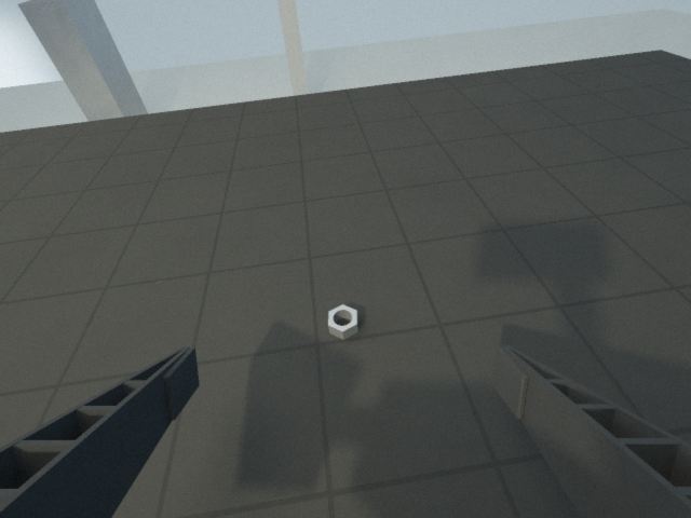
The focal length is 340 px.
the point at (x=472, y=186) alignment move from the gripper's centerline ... Right by 9 cm, up by 6 cm
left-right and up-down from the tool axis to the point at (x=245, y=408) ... Left by 4 cm, down by 3 cm
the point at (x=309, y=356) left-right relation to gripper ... Left
